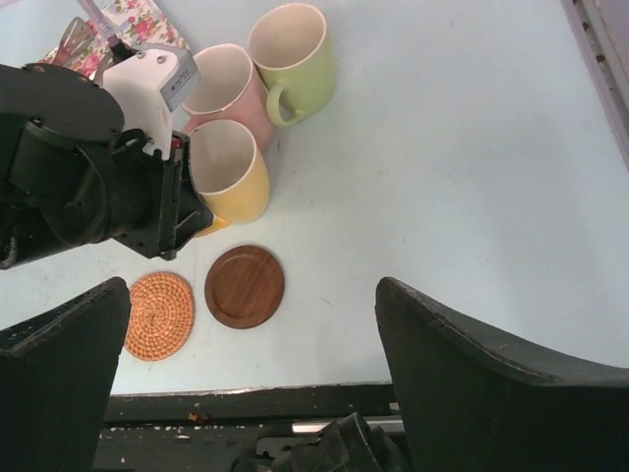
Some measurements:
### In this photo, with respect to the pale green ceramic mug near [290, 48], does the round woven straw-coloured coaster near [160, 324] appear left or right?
left

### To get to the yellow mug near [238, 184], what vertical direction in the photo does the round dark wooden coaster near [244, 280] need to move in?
up

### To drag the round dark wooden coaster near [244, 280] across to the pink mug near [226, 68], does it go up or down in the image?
up

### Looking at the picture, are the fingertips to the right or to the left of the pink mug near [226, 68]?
right

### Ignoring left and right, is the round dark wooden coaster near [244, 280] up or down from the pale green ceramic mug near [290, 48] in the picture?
down

